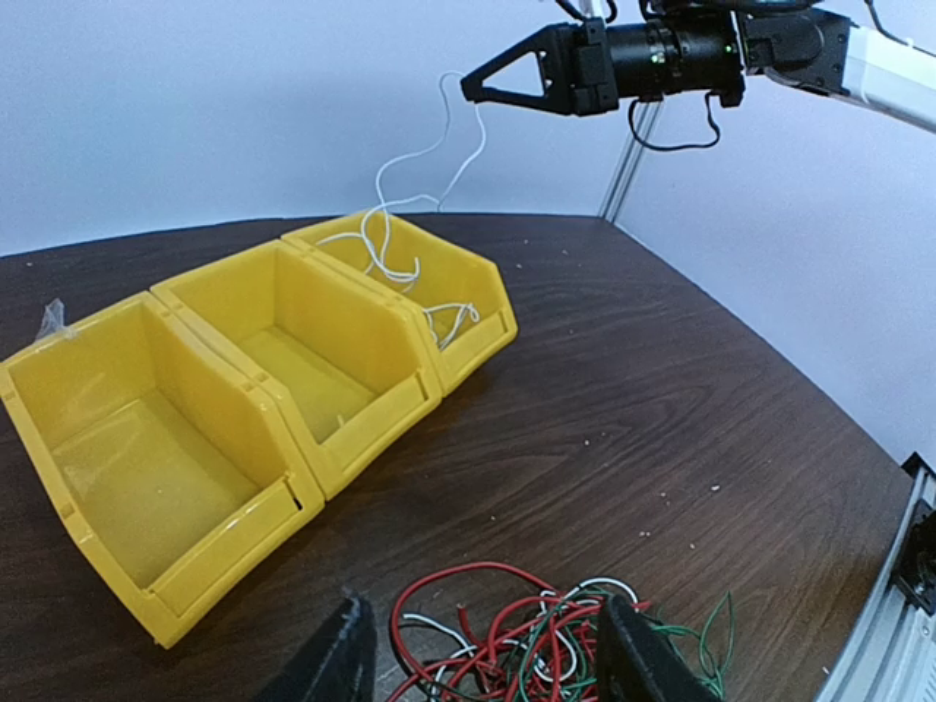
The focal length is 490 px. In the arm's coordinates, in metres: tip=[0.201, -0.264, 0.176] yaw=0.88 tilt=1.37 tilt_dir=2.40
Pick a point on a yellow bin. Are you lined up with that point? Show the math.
Yellow bin: at (173, 471)
Going straight down, the gripper lands: below the image
Gap right in the image ≈ -0.158 m
Gap up in the image ≈ 0.127 m
Image right, in the arm's axes = (cos(yaw), sin(yaw)) = (cos(0.88), sin(0.88)) = (0.637, 0.771)
Image up, in the arm's axes = (-sin(yaw), cos(yaw)) = (-0.771, 0.637)
Move = gap right × image right + gap up × image up = -0.158 × (0.637, 0.771) + 0.127 × (-0.771, 0.637) = (-0.199, -0.041) m
Goal = tip + move = (0.201, -0.264) + (-0.199, -0.041) = (0.002, -0.305) m
Distance to move = √((-0.199)² + (-0.041)²) = 0.203 m
Lined up (within 0.02 m)? 0.203 ≥ 0.02, so no
